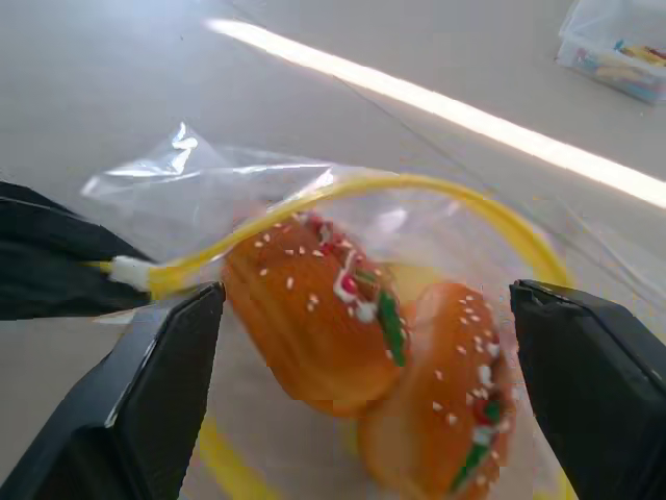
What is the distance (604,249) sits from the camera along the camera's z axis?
20.8 cm

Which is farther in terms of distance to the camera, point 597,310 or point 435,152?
point 435,152

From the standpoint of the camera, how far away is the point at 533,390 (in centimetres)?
8.6

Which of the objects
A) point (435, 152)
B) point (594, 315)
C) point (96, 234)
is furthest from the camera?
point (435, 152)

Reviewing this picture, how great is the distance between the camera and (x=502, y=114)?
28.5cm

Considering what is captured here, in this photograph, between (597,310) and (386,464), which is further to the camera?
(386,464)

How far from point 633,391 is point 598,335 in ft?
0.04

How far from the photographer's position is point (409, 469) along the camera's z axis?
11.4 centimetres

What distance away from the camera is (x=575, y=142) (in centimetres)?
26.8

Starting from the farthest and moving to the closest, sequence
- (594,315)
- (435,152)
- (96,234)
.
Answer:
(435,152) > (96,234) > (594,315)

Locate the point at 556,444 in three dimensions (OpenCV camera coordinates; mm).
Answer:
(43, 36, 76)

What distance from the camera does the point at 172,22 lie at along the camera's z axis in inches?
14.10

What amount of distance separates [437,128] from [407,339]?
189 millimetres

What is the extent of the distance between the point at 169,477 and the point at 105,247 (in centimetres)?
6.5

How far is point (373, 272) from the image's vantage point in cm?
12.0

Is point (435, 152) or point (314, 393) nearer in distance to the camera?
point (314, 393)

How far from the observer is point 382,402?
4.80 inches

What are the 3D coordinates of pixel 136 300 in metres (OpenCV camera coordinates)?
(-0.050, 0.013, 0.107)

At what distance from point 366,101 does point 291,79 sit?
6.0 cm

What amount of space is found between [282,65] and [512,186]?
0.639 ft

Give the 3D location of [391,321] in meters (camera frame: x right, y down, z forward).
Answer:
(0.019, 0.021, 0.121)

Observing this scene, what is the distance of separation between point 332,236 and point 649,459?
90 millimetres

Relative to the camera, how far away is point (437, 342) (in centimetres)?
12.5
